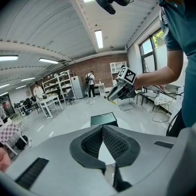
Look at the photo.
true distance the box @ (103, 119) to point (60, 68): 5.44 meters
depth of the box @ (103, 119): 0.56 meters
true distance point (152, 130) to point (127, 100): 1.79 meters
point (124, 125) or point (60, 68) in front: Point (124, 125)
deeper of point (127, 100) and point (152, 130): Point (127, 100)
distance from camera to point (70, 120): 1.95 meters
